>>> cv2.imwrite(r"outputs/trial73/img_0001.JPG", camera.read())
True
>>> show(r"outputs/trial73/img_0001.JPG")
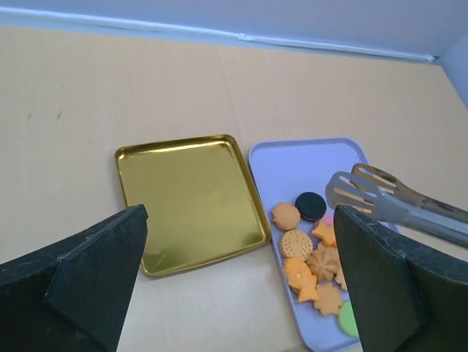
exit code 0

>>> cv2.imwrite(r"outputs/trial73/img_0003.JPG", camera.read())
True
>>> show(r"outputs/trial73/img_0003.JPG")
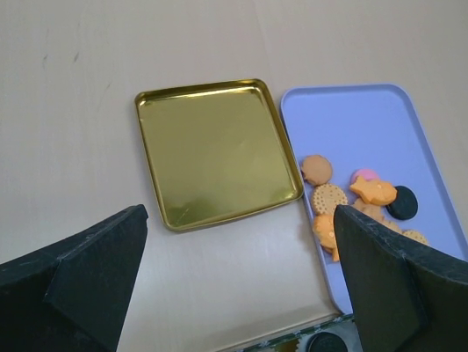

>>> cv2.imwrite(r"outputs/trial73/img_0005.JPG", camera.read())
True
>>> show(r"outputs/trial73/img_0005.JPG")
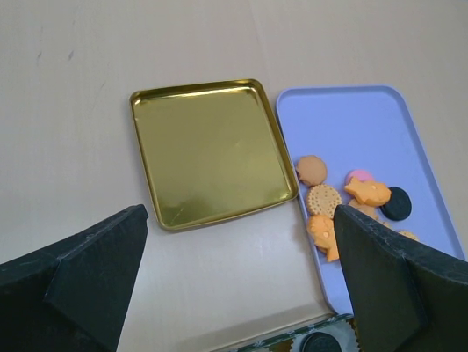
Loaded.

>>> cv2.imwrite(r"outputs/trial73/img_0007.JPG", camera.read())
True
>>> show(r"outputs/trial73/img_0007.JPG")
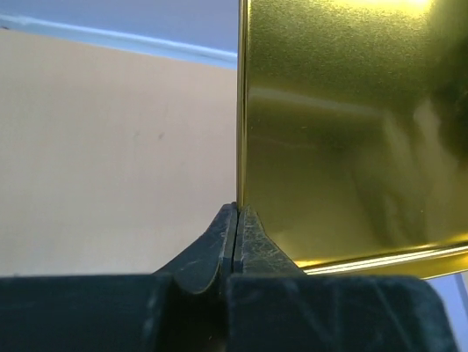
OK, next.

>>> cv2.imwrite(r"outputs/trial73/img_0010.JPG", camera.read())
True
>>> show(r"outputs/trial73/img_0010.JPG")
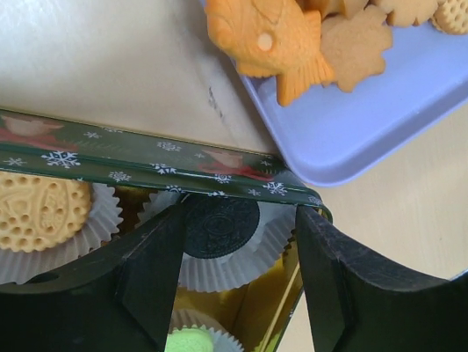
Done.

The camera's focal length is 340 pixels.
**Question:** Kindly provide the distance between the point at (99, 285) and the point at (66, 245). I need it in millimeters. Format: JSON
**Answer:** {"result_mm": 92}

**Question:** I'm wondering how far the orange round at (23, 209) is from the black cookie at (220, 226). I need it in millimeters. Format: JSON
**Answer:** {"result_mm": 81}

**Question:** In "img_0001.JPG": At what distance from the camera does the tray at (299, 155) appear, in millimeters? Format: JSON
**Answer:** {"result_mm": 553}

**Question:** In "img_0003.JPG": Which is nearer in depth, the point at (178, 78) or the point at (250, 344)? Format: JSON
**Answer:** {"result": "point at (250, 344)"}

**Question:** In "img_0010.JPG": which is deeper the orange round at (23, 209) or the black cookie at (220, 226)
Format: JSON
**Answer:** {"result": "black cookie"}

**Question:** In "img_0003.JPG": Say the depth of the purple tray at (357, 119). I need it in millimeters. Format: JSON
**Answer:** {"result_mm": 487}

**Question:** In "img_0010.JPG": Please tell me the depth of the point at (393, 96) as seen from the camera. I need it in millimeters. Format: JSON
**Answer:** {"result_mm": 194}

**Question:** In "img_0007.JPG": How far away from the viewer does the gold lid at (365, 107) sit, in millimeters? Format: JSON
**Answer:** {"result_mm": 155}

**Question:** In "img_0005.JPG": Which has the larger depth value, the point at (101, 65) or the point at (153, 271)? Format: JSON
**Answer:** {"result": "point at (101, 65)"}

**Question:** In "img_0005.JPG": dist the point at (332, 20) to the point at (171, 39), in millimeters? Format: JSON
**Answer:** {"result_mm": 273}

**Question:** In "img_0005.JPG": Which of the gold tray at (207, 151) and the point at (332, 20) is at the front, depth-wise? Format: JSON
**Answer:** {"result": "gold tray at (207, 151)"}

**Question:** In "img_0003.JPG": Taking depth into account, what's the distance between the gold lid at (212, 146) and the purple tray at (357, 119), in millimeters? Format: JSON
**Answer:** {"result_mm": 219}

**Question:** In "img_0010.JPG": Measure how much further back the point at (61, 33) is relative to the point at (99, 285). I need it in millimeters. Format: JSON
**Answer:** {"result_mm": 67}

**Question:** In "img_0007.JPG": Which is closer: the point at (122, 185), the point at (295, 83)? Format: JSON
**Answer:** {"result": "point at (295, 83)"}

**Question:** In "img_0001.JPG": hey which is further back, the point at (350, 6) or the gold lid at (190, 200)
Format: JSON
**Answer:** {"result": "point at (350, 6)"}

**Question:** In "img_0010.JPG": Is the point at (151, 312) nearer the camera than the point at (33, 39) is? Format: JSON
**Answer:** {"result": true}

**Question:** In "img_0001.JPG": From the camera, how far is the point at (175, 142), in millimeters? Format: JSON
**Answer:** {"result_mm": 487}

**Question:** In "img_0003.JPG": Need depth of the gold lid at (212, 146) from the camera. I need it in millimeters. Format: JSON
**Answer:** {"result_mm": 424}

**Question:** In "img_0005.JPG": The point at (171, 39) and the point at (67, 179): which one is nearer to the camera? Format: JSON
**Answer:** {"result": "point at (67, 179)"}

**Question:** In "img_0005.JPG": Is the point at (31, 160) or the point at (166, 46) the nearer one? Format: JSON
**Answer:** {"result": "point at (31, 160)"}

